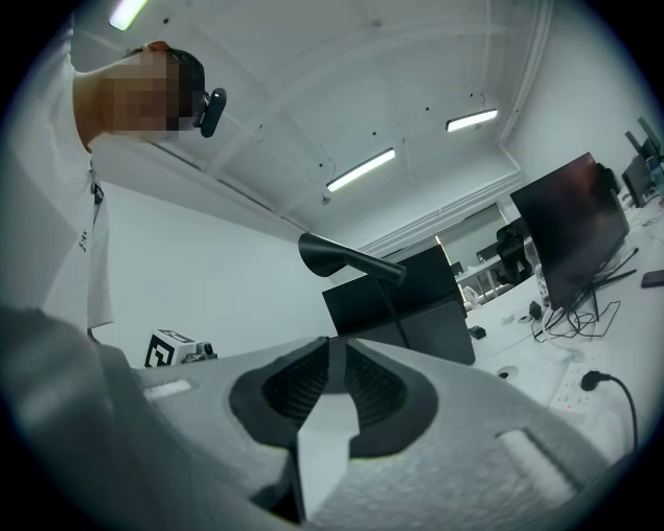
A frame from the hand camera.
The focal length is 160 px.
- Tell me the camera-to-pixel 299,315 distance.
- 7.3 feet
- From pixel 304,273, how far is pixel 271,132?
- 7.8 feet
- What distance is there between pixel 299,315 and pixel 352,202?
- 9.6 feet
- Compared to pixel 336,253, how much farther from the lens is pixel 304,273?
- 8.2 feet
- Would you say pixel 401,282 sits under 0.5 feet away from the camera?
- no
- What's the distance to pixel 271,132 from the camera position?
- 5.8 feet
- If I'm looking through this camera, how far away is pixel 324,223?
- 13.3 feet
